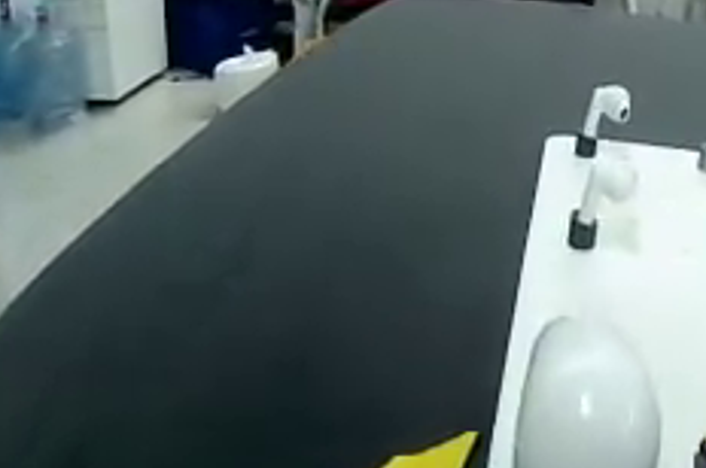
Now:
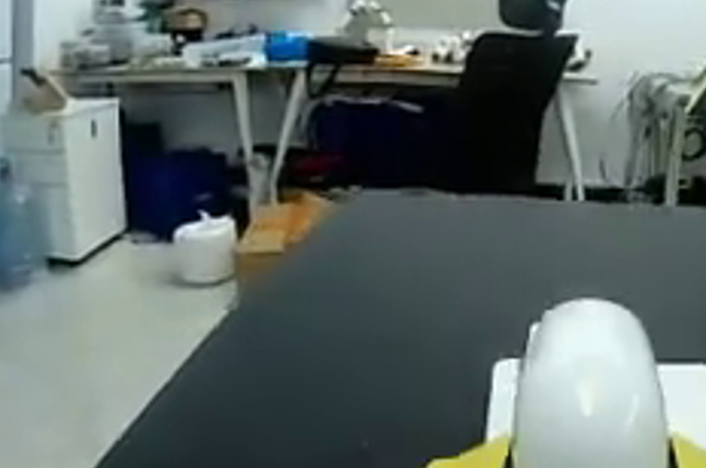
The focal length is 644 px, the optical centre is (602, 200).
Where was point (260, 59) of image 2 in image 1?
out of view
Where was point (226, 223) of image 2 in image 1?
[269, 56]
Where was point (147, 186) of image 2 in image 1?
[191, 24]
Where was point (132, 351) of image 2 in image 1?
hidden
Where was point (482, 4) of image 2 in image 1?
out of view
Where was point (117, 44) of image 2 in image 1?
out of view
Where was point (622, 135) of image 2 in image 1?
out of view
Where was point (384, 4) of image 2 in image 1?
out of view
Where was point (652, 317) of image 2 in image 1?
out of view
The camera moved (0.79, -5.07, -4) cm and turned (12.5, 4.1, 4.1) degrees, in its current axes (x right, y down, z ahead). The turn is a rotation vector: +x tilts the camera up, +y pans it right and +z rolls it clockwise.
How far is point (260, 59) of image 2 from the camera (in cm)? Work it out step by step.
In image 1: out of view, so can't triangulate
Estimated depth ≈ 244.2 cm
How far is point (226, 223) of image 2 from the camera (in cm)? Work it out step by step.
In image 1: (269, 56)
Lens distortion: too large to triangulate
Estimated depth ≈ 211.9 cm
